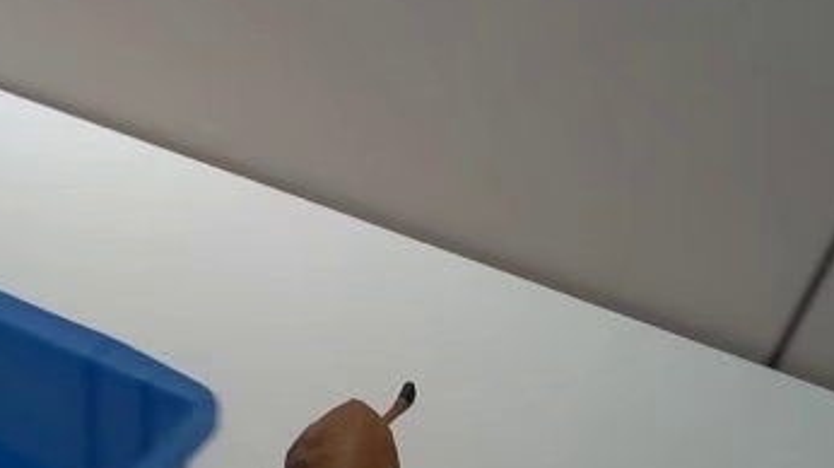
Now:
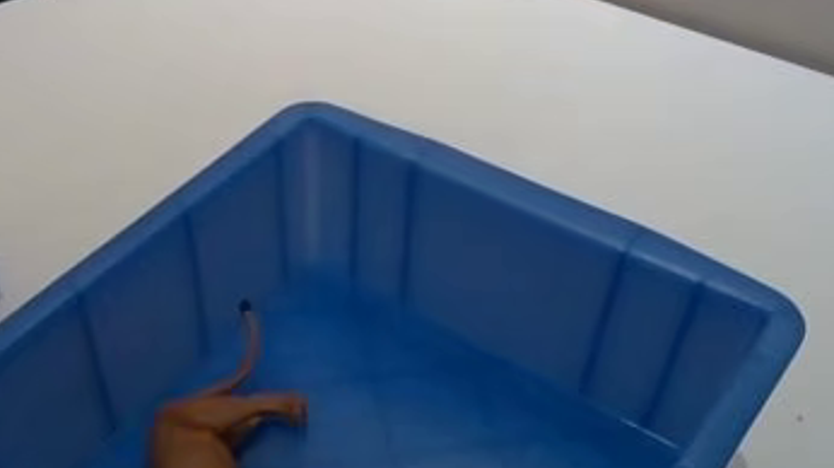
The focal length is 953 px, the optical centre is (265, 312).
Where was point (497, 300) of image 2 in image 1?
[16, 407]
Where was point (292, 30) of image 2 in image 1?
out of view
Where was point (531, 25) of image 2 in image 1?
[124, 175]
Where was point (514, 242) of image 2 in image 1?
[16, 355]
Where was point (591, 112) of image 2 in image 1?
[160, 248]
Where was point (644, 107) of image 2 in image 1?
[206, 244]
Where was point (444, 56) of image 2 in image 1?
[41, 202]
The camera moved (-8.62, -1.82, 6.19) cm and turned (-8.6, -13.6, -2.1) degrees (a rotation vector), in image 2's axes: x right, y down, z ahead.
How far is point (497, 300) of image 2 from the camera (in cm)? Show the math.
In image 1: (16, 407)
Lens distortion: small
Without the rotation = (16, 407) rotated by (8.6, 13.6, 2.1) degrees = (248, 257)
Disparity in x = 248 − 497 = -249 px
Pixels from centre = 248 − 265 = -17 px
Depth = (focal length × move right − pixels from centre × move ahead) / disparity = (953 × (-8.62) − (-17) × 6.19) / (-249) = (-8214.86 − (-105.23)) / (-249) = -8109.63 / (-249) = 32.6 cm
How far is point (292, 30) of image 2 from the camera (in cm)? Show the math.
In image 1: out of view, so can't triangulate
Depth by eye ≈ 51.0 cm
